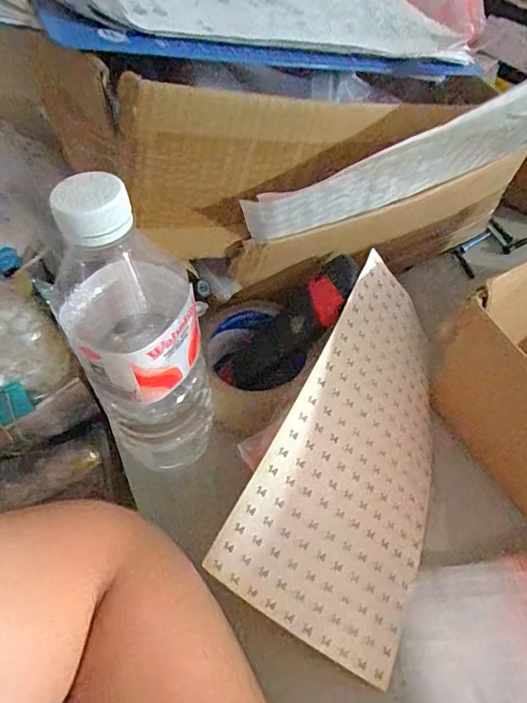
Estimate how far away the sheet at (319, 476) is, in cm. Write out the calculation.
Edge pixels: (409, 294), (241, 599)
Actual size ≈ 23.0 cm
Size in pixels = √((409 − 241)² + (599 − 294)²) = 348 px
Focal length ≈ 500 px
Depth = focal length × actual size / size in pixels = 500 × 23.0 / 348 = 33.0 cm
